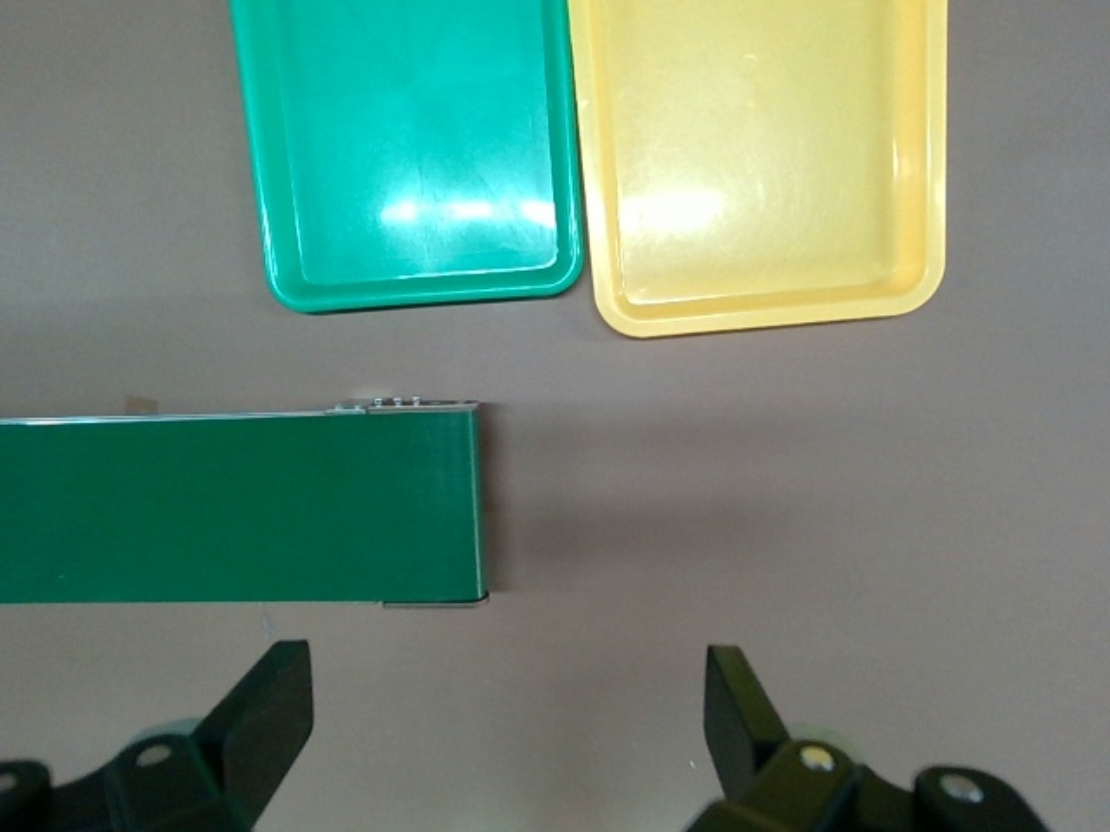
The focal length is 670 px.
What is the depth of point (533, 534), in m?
0.580
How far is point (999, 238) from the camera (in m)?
0.518
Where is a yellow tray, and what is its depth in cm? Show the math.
Pixel: (765, 134)
Edges: (583, 168), (944, 168)
Size in pixels = 944 - 583 = 361 px
Physical size: about 26.7 cm
Distance = focal length * physical size / size in pixels = 670 * 26.7 / 361 = 49.6 cm
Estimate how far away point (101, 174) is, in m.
0.548
